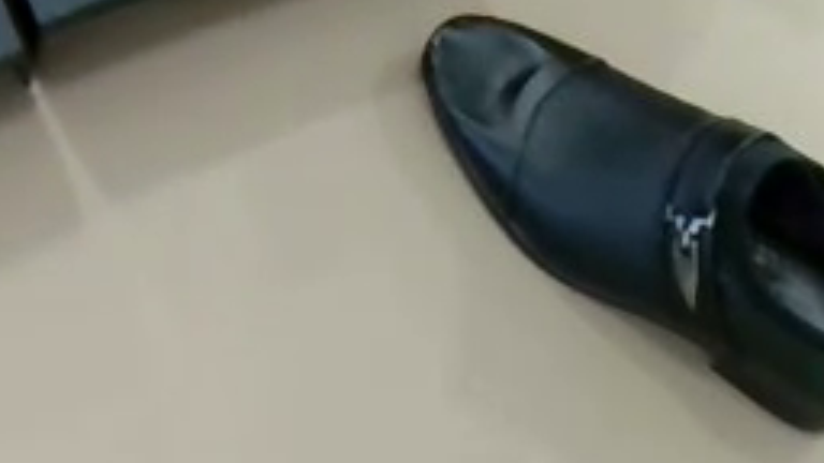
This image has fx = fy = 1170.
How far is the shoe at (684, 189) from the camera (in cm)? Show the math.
Real size ≈ 9.7 cm
Edges: (615, 303), (728, 120)
Size in pixels = √((728 − 615)² + (303 − 120)²) = 215 px
Distance = focal length × real size / size in pixels = 1170 × 9.7 / 215 = 52.8 cm
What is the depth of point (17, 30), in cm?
49.7
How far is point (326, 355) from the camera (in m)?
0.515
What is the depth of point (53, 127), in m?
0.516
